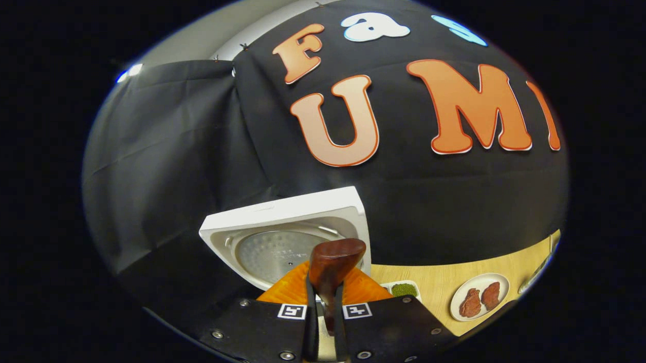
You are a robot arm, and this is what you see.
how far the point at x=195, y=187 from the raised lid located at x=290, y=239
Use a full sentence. The actual distance between the point at x=195, y=187 and the raised lid located at x=290, y=239 is close to 63.8 centimeters.
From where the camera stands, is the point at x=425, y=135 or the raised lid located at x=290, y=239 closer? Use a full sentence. In the depth comparison of the point at x=425, y=135 and the raised lid located at x=290, y=239, the closer one is the raised lid located at x=290, y=239.
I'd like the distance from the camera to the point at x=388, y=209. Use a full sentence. The estimated depth of the point at x=388, y=209 from the camera is 51.9 centimeters.
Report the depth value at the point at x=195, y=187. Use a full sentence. Measured from the camera, the point at x=195, y=187 is 55.7 centimeters away.
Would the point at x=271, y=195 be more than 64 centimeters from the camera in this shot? yes
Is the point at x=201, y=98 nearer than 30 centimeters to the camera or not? no
